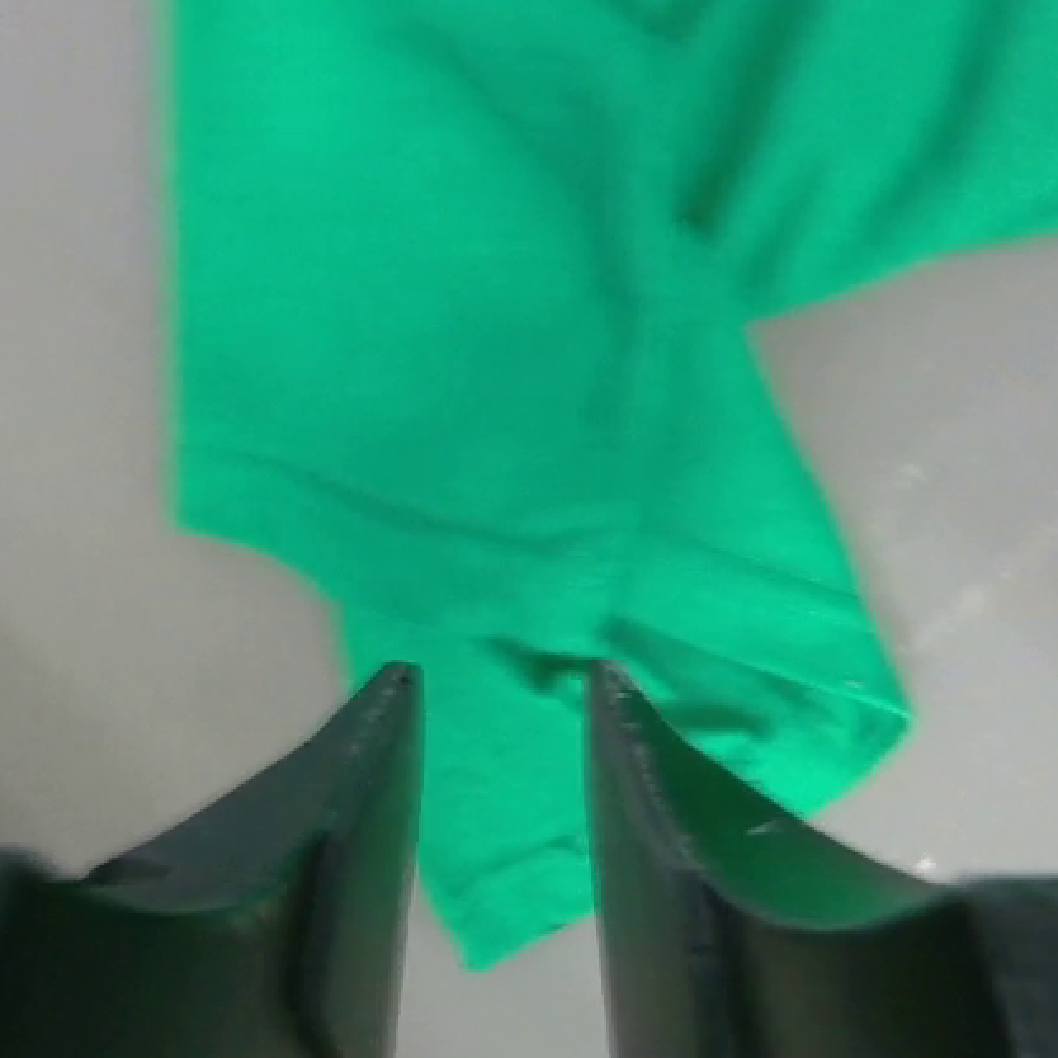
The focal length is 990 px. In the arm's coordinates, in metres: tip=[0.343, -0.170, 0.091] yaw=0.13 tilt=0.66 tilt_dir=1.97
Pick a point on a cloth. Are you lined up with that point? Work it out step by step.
Cloth: pixel (498, 191)
Where the gripper would land, going straight down: (571, 566)
Offset right in the image: about -0.015 m
Offset up in the image: about 0.079 m
Image right, in the arm's axes = (cos(yaw), sin(yaw)) = (cos(0.13), sin(0.13)) = (0.992, 0.130)
Image up, in the arm's axes = (-sin(yaw), cos(yaw)) = (-0.130, 0.992)
Move = offset right * image right + offset up * image up = -0.015 * (0.992, 0.130) + 0.079 * (-0.130, 0.992) = (-0.025, 0.076) m
Target = tip + move = (0.343, -0.170) + (-0.025, 0.076) = (0.318, -0.094) m
Distance to move = sqrt((-0.025)^2 + 0.076^2) = 0.080 m
Lined up (within 0.02 m)? 0.080 >= 0.02, so no
